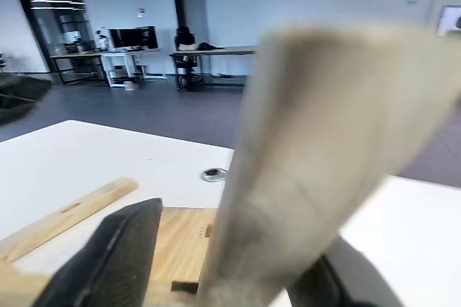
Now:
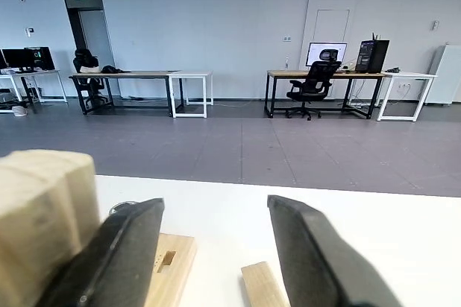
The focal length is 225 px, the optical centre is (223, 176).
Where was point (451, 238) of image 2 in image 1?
out of view
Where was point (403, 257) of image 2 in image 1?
out of view
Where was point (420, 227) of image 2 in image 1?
out of view
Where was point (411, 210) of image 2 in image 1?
out of view
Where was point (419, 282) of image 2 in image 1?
out of view
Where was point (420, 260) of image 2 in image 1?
out of view
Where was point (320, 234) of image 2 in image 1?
on the gripper
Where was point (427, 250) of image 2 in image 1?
out of view
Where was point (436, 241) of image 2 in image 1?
out of view
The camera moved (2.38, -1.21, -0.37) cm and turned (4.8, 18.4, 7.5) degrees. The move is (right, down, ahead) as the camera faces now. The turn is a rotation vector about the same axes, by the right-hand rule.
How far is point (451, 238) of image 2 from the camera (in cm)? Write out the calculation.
In image 1: out of view, so can't triangulate
Depth by eye ≈ 31.8 cm
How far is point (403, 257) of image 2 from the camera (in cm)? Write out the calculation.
In image 1: out of view, so can't triangulate
Depth by eye ≈ 29.5 cm
